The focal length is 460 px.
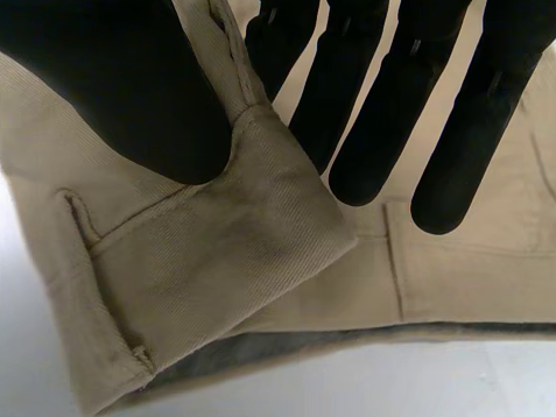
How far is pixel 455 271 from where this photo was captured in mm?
227

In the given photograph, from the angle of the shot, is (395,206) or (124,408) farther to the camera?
(395,206)

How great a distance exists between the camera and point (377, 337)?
19.9 centimetres

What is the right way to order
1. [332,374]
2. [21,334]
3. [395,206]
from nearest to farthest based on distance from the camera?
1. [21,334]
2. [332,374]
3. [395,206]

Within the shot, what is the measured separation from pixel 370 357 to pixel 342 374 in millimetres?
16

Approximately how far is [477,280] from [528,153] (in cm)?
11.8

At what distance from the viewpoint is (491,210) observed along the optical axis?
26.0 centimetres

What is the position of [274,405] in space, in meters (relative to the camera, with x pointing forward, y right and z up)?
(0.172, -0.001, -0.075)

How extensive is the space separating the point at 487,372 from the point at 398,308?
6.0cm

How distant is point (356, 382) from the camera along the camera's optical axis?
188 mm

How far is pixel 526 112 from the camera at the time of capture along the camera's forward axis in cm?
31.5

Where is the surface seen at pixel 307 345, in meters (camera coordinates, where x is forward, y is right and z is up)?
(0.186, 0.012, -0.056)

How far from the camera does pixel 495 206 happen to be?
0.262 m

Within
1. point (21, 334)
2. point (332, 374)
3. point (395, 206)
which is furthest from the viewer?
point (395, 206)

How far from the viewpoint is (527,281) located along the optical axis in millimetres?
245

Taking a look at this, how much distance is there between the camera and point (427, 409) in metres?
0.196

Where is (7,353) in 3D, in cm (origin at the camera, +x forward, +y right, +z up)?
(14.8, -8.7, -4.7)

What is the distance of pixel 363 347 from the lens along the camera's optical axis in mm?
195

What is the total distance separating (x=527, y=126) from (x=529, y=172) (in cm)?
4.1

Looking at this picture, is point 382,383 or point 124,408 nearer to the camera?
point 124,408

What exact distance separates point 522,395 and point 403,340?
0.074 meters

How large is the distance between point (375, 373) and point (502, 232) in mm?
121

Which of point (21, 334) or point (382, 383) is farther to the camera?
point (382, 383)
